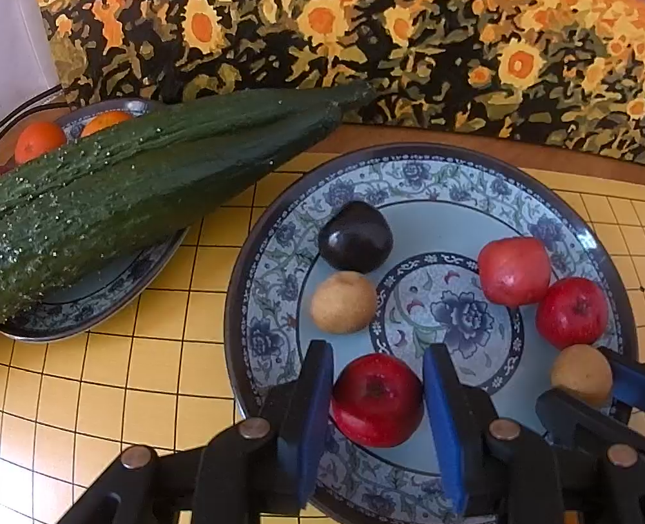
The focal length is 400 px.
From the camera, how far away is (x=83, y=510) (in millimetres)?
54

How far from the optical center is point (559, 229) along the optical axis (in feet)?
0.553

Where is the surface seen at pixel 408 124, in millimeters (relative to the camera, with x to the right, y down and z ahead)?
(50, -82, 219)

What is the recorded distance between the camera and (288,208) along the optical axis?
0.164 metres

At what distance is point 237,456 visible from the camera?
0.234ft

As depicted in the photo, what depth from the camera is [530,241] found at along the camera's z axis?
141mm

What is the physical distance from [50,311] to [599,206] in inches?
11.85

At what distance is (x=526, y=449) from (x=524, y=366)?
0.292 feet

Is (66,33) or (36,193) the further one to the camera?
(66,33)

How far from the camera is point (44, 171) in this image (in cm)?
13.3

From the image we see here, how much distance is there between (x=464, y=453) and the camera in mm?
70

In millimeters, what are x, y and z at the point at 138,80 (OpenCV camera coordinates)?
(-110, -102, 194)

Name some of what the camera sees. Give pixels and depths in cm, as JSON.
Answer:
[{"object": "sunflower painting", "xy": [391, 6], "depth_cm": 15.9}, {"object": "red apple", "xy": [378, 399], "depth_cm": 11.3}, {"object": "small plate", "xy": [88, 309], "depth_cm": 14.8}, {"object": "large blue plate", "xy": [288, 225], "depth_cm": 16.3}]

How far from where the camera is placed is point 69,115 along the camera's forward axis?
0.196 metres

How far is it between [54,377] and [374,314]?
0.143 metres

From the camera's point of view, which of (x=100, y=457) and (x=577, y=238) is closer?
(x=100, y=457)

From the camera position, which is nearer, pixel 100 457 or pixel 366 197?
pixel 100 457

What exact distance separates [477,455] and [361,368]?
54mm
